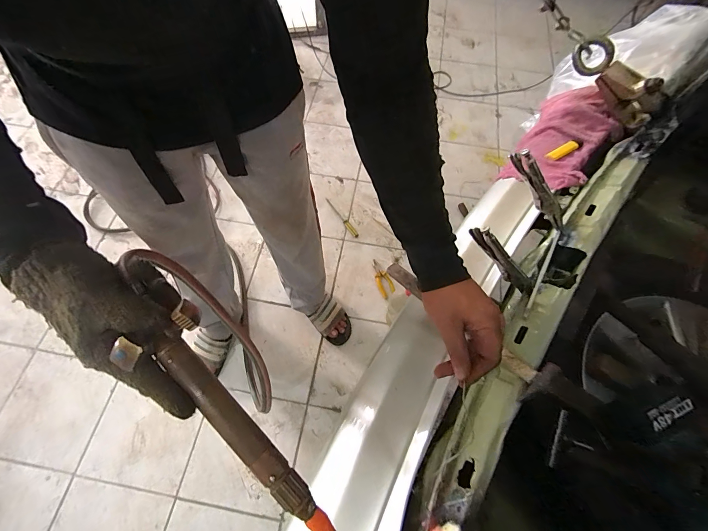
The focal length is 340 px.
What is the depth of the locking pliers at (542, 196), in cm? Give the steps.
Opposite edges: (517, 152), (568, 239)
Real size across the line of sight ≈ 15.7 cm
Apparent size = √((568 − 517)² + (239 − 152)²) = 101 px
Distance from the camera = focal length × real size ÷ apparent size = 340 × 15.7 ÷ 101 = 52.9 cm
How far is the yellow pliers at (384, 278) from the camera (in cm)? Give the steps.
Opposite edges: (372, 260), (390, 295)
Real size across the line of sight ≈ 14.4 cm
Apparent size = √((390 − 372)² + (295 − 260)²) = 39 px
Distance from the camera = focal length × real size ÷ apparent size = 340 × 14.4 ÷ 39 = 125.5 cm
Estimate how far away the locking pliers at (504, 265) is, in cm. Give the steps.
Opposite edges: (474, 228), (530, 294)
Real size across the line of sight ≈ 12.4 cm
Apparent size = √((530 − 474)² + (294 − 228)²) = 87 px
Distance from the camera = focal length × real size ÷ apparent size = 340 × 12.4 ÷ 87 = 48.5 cm
